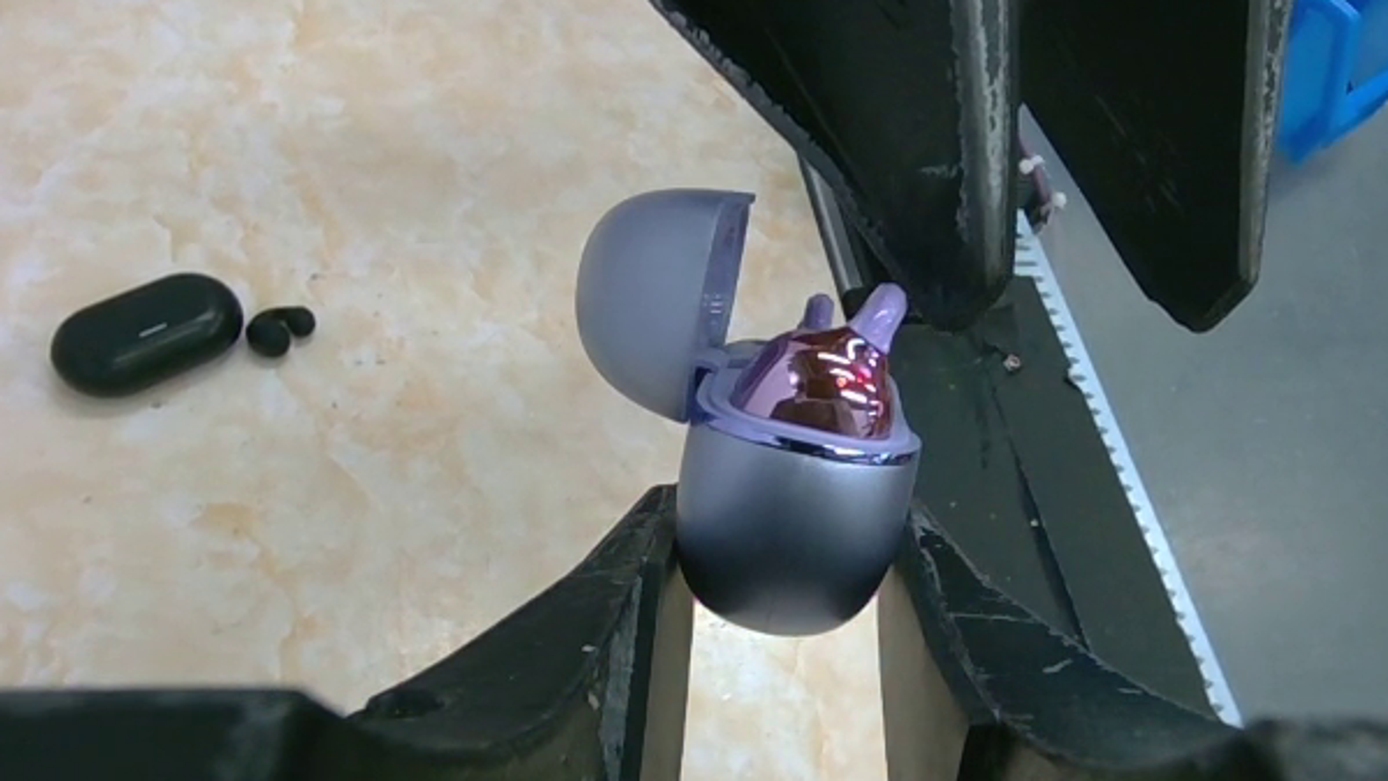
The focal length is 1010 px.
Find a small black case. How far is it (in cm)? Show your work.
Position in the image: (161, 327)
Opposite edges: (129, 292), (164, 378)
Size in the image = sqrt((164 - 129)^2 + (378 - 292)^2) = 93 px
Physical size: about 3.6 cm
Depth = focal length * physical size / size in the image = 1010 * 3.6 / 93 = 39.1 cm
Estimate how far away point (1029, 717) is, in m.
0.07
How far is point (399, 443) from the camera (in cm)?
40.9
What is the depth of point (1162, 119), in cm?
14.4
